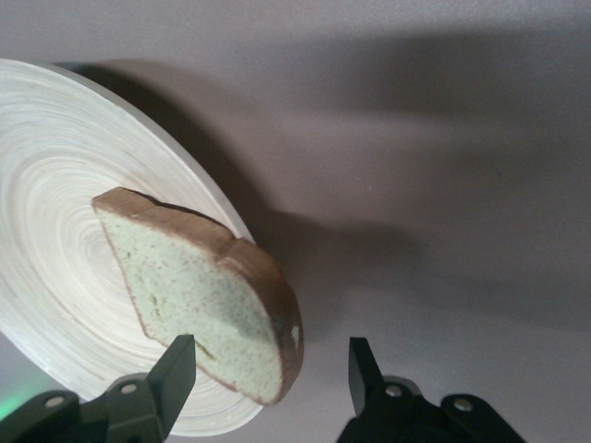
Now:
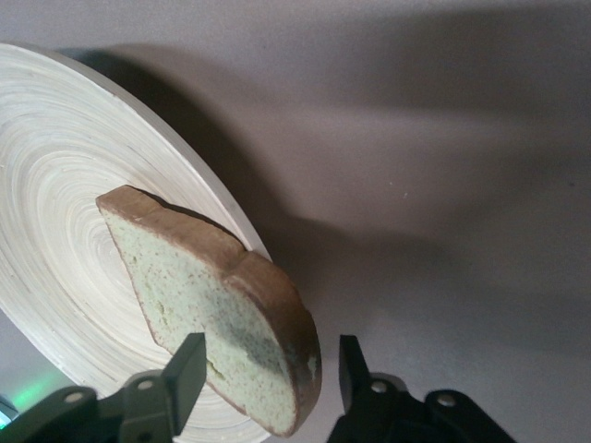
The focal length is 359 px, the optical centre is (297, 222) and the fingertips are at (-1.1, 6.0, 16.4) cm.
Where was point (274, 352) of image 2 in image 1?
[263, 323]
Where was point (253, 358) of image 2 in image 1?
[243, 333]
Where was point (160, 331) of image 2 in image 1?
[151, 323]
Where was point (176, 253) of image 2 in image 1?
[173, 243]
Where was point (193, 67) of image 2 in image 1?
[181, 80]
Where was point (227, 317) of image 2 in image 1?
[220, 297]
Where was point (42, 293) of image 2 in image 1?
[28, 298]
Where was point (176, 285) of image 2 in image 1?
[171, 274]
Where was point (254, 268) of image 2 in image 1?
[243, 250]
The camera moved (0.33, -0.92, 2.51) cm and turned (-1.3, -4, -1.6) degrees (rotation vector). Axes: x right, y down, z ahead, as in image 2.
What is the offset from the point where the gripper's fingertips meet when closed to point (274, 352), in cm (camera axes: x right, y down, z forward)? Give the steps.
Same point in image 1: (263, 323)
Lens distortion: small
Without the rotation = (263, 323) rotated by (1.3, 4, 1.6) degrees = (286, 313)
Disparity in y = 313 - 352 = -39 px
Pixels from centre = 313 - 222 = 91 px
Depth = (focal length × move down - pixels from centre × move ahead) / disparity = (359 × (-0.92) - 91 × 2.51) / (-39) = (-330.28 - 228.41) / (-39) = -558.69 / (-39) = 14.3 cm
Right of the camera = (x - centre x) × depth / focal length = (274 - 297) × 14.3 / 359 = -0.9 cm
Down from the camera = (y - centre y) × depth / focal length = (352 - 222) × 14.3 / 359 = 5.2 cm
Offset = (right, down, depth) - fingertips = (-0.9, 5.2, 14.3) - (-1.1, 6.0, 16.4) = (0.2, -0.8, -2.1) cm
Would closing now pinch that exact spot? maybe
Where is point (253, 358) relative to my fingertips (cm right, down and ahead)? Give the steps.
Same point in image 1: (243, 333)
Lens distortion: small
Without the rotation = (243, 333) rotated by (1.3, 4, 1.6) degrees = (266, 322)
Disparity in y = 322 - 358 = -36 px
Pixels from centre = 322 - 222 = 100 px
Depth = (focal length × move down - pixels from centre × move ahead) / disparity = (359 × (-0.92) - 100 × 2.51) / (-36) = (-330.28 - 251) / (-36) = -581.28 / (-36) = 16.1 cm
Right of the camera = (x - centre x) × depth / focal length = (253 - 297) × 16.1 / 359 = -2.0 cm
Down from the camera = (y - centre y) × depth / focal length = (358 - 222) × 16.1 / 359 = 6.1 cm
Offset = (right, down, depth) - fingertips = (-2.0, 6.1, 16.1) - (-1.1, 6.0, 16.4) = (-0.9, 0.1, -0.3) cm
Would closing now pinch that exact spot? yes
